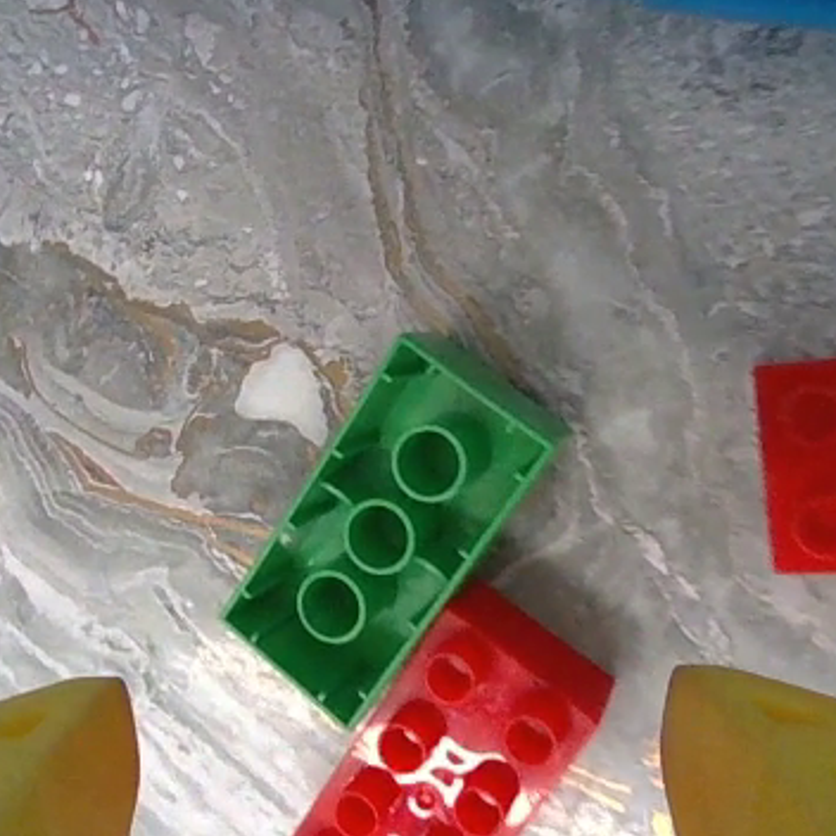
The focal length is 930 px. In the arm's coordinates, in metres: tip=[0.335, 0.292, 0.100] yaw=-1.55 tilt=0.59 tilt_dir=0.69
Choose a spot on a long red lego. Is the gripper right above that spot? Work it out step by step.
Long red lego: pixel (495, 704)
Going straight down, the gripper lands at: (568, 561)
Error right in the image ≈ -0.009 m
Error up in the image ≈ -0.021 m
Image right, in the arm's axes = (cos(yaw), sin(yaw)) = (cos(-1.55), sin(-1.55)) = (0.021, -1.000)
Image up, in the arm's axes = (-sin(yaw), cos(yaw)) = (1.000, 0.021)
Move = error right * image right + error up * image up = -0.009 * (0.021, -1.000) + (-0.021) * (1.000, 0.021) = (-0.021, 0.009) m
Goal = tip + move = (0.335, 0.292) + (-0.021, 0.009) = (0.314, 0.301) m
Length of the move = sqrt((-0.021)^2 + 0.009^2) = 0.023 m
Lined up (within 0.02 m)? 0.023 >= 0.02, so no
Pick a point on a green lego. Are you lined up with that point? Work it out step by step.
Green lego: pixel (442, 447)
Going straight down, the gripper lands at: (568, 561)
Error right in the image ≈ -0.019 m
Error up in the image ≈ 0.022 m
Image right, in the arm's axes = (cos(yaw), sin(yaw)) = (cos(-1.55), sin(-1.55)) = (0.021, -1.000)
Image up, in the arm's axes = (-sin(yaw), cos(yaw)) = (1.000, 0.021)
Move = error right * image right + error up * image up = -0.019 * (0.021, -1.000) + 0.022 * (1.000, 0.021) = (0.022, 0.019) m
Goal = tip + move = (0.335, 0.292) + (0.022, 0.019) = (0.357, 0.311) m
Length of the move = sqrt(0.022^2 + 0.019^2) = 0.029 m
Lined up (within 0.02 m)? 0.029 >= 0.02, so no
